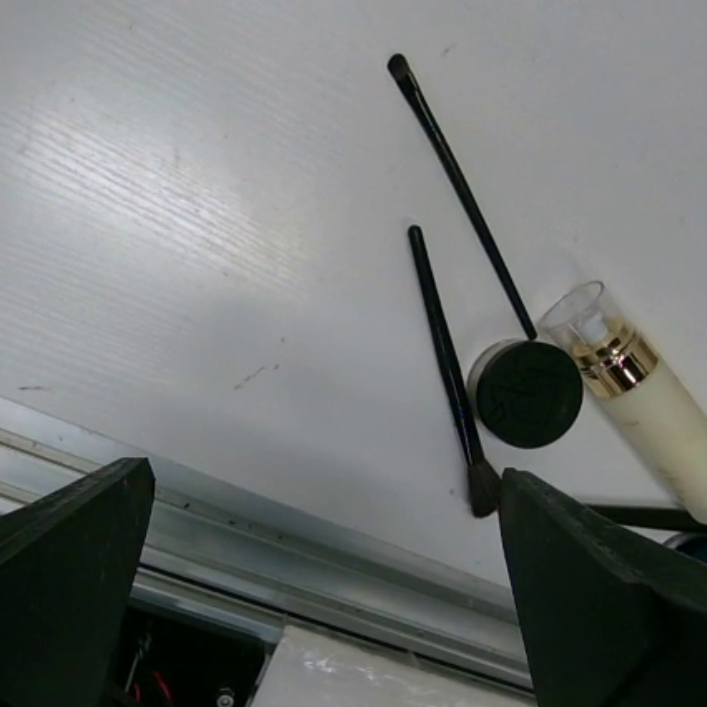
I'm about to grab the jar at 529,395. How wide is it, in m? 0.07
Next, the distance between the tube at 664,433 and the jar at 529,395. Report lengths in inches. 3
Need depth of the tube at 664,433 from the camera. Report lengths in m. 0.38
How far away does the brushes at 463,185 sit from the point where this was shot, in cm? 37
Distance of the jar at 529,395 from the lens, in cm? 37
